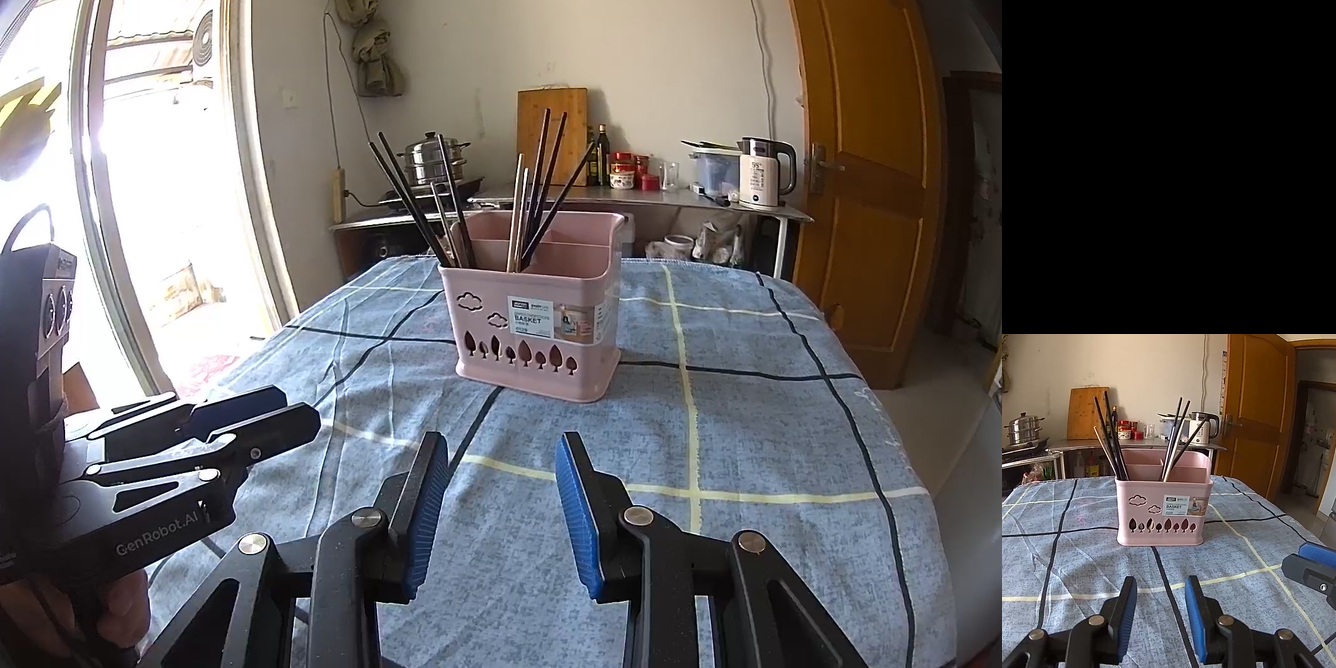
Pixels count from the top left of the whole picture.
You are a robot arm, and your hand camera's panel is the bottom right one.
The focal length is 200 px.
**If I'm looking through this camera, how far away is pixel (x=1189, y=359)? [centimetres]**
147.0 cm

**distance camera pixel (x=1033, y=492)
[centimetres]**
48.3 cm

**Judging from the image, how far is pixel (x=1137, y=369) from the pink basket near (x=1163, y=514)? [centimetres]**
158.5 cm

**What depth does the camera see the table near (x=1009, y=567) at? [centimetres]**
22.5 cm

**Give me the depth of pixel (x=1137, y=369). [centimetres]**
140.0 cm

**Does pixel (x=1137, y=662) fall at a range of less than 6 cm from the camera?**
nope

